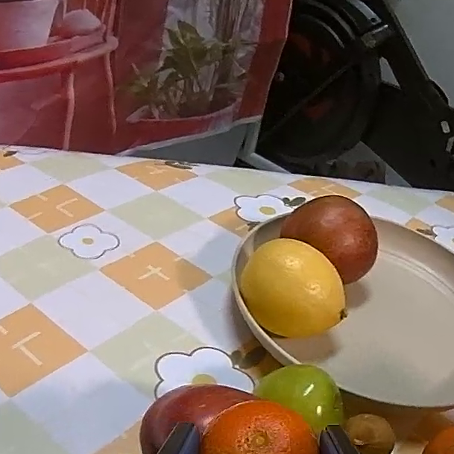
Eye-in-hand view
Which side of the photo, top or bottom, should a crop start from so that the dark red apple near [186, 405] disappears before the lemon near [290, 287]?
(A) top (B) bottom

(B)

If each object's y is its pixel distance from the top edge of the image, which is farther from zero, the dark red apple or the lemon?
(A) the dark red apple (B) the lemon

(A)

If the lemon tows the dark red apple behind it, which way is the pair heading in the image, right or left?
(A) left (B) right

(B)

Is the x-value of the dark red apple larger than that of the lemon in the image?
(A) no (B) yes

(A)

